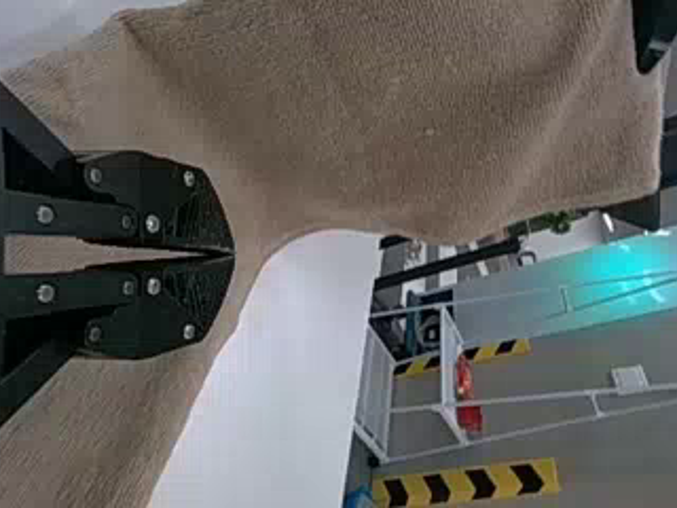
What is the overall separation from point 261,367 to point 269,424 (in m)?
0.038

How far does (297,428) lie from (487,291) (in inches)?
91.16

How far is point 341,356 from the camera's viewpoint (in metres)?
0.420

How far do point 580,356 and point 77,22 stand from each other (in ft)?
7.094

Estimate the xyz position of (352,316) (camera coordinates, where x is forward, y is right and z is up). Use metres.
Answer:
(0.462, 0.015, -0.063)

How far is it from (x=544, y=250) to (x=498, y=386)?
7.888m

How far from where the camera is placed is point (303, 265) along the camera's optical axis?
1.350ft

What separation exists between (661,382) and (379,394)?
3.930 ft

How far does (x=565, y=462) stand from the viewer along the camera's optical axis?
168.0 centimetres

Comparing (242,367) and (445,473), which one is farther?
(445,473)

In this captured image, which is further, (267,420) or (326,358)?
(326,358)

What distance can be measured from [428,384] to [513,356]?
0.440 meters

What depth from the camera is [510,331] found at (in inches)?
87.73

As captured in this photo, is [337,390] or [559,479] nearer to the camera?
[337,390]

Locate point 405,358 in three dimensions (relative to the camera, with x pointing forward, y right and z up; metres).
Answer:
(2.537, 0.375, -0.584)

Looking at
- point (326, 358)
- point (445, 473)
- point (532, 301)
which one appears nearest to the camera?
point (326, 358)

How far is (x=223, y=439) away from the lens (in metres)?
0.272

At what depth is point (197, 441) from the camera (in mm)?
256

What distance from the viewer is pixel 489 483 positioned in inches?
70.38

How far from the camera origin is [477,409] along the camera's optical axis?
1.865 m

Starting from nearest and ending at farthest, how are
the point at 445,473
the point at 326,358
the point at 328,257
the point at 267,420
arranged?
the point at 267,420 → the point at 326,358 → the point at 328,257 → the point at 445,473

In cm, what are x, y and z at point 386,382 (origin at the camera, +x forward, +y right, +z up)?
(228.2, 24.1, -63.9)

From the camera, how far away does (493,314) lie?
2323 millimetres
